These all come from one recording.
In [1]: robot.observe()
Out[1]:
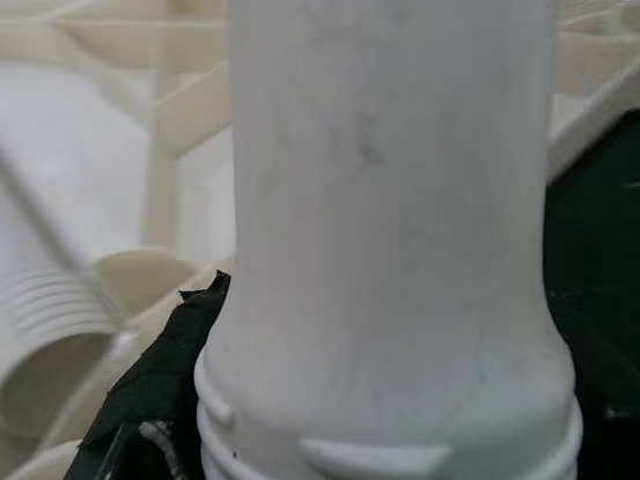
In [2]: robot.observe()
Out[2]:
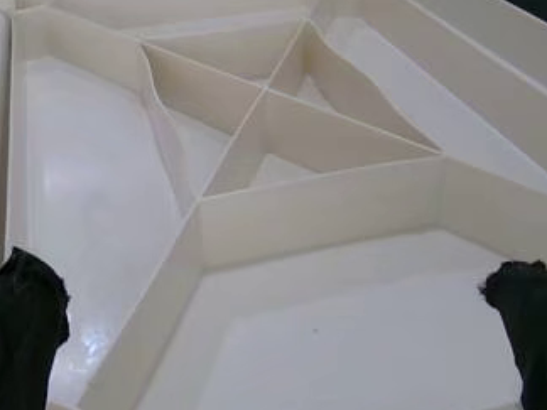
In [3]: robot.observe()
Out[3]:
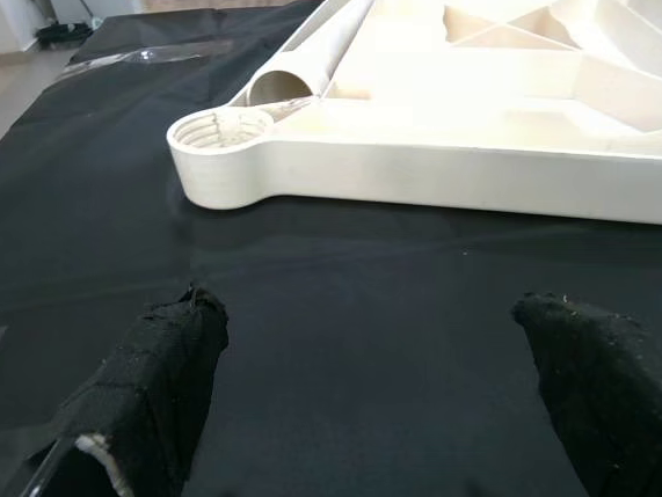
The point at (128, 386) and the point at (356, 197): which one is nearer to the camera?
The point at (128, 386).
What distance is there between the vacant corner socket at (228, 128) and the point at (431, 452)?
21.1 cm.
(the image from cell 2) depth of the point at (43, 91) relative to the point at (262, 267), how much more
13.3 cm.
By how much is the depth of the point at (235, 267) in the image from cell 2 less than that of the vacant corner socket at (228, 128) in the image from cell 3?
3.9 cm.
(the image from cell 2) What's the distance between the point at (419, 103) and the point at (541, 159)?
7.3 cm.
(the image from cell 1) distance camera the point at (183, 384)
6.3 cm.
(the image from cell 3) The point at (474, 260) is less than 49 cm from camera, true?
Yes.
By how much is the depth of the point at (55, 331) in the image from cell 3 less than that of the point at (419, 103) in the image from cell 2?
14.9 cm.
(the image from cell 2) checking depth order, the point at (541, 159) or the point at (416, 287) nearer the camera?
The point at (416, 287).
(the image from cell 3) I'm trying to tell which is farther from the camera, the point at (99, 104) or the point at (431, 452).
The point at (99, 104).
